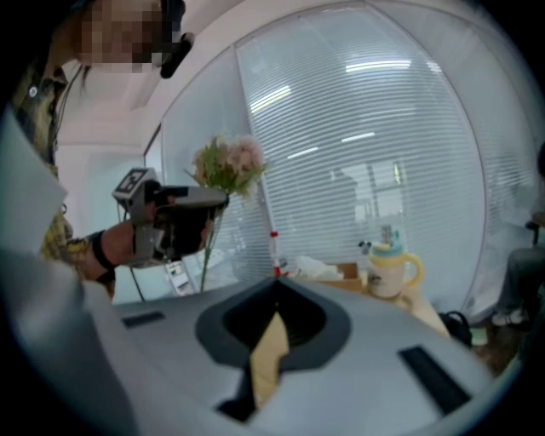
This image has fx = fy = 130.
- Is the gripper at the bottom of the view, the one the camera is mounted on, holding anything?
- No, it doesn't appear to be holding anything.
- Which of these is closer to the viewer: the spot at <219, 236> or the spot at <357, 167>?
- The spot at <357, 167>.
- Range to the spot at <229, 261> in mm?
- Roughly 781 millimeters.
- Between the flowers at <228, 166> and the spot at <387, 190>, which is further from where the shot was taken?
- The spot at <387, 190>.
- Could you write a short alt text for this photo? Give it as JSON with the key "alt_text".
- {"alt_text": "Fisheye view of a room with glass panels and blinds, where a person wearing a handheld device holds it near a bunch of pink flowers beside a table with a yellow-handled mug."}
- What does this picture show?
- A wide fisheye view shows a person in a plaid shirt with a gripper-like device on their hand by some pink flowers, with a cluttered table and glass panels with blinds behind.
